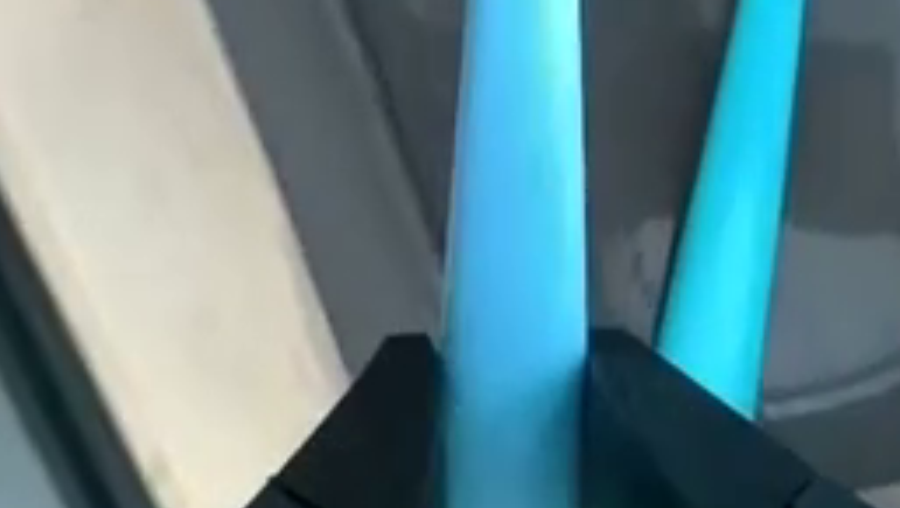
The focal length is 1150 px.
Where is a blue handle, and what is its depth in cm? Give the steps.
Position in the image: (726, 250)
Edge pixels: (695, 185), (782, 196)
Apparent size = √((782 − 695)² + (196 − 185)²) = 88 px
Real size ≈ 1.5 cm
Distance = focal length × real size ÷ apparent size = 1150 × 1.5 ÷ 88 = 19.6 cm
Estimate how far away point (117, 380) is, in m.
0.238
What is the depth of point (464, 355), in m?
0.097
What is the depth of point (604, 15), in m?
0.207
